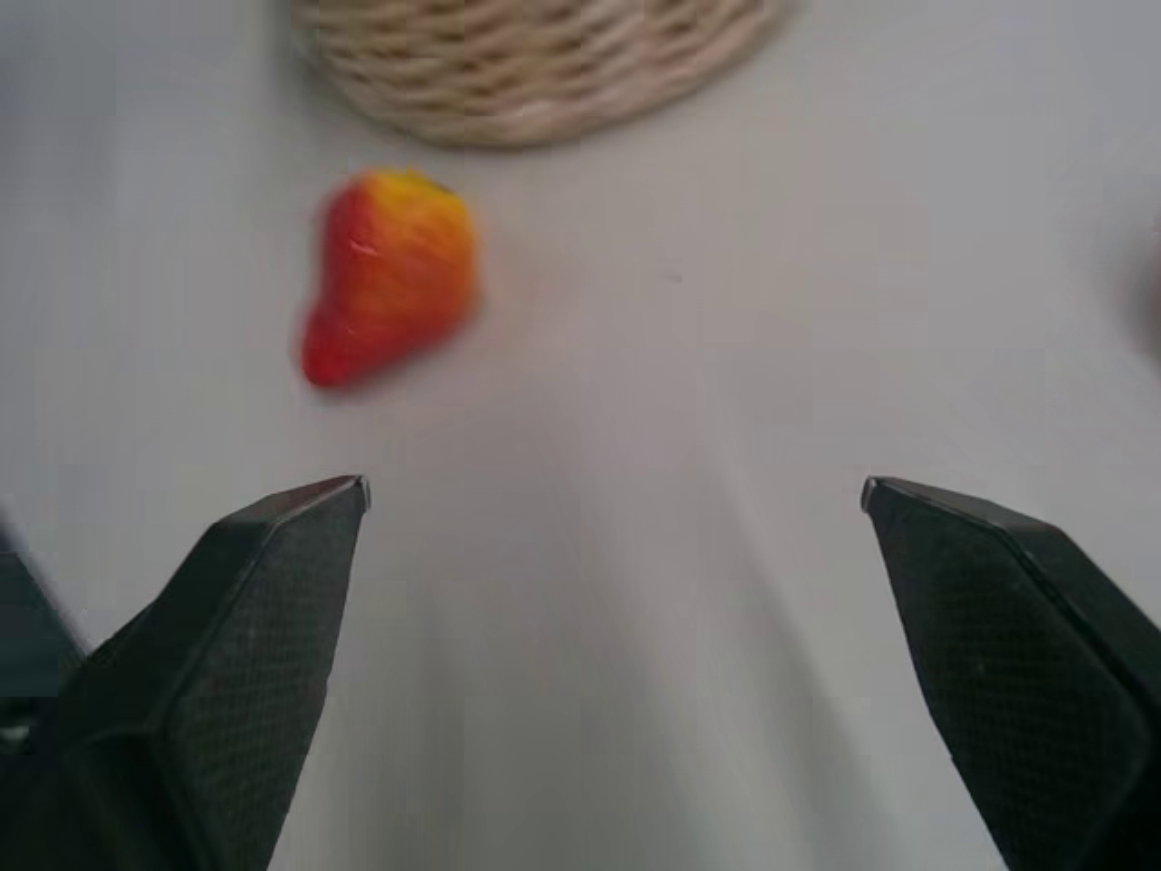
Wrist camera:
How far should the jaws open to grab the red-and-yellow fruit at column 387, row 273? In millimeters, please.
approx. 45 mm
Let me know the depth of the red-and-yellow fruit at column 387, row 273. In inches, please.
approx. 7.7 in
